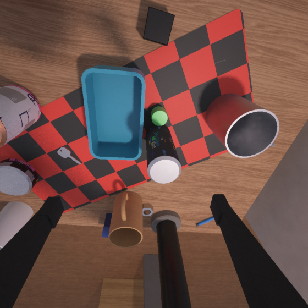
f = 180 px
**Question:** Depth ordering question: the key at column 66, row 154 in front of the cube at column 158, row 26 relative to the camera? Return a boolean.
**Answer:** False

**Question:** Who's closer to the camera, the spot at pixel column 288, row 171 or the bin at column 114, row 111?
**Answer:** The bin at column 114, row 111 is nearer.

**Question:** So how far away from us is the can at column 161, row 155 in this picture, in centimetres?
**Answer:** It's 26.0 cm away.

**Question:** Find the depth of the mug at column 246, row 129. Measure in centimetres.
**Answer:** The depth is 35.2 cm.

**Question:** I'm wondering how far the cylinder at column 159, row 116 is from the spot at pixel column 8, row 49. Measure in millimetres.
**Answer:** roughly 271 mm

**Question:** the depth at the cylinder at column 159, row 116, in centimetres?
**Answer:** Close to 33.3 cm.

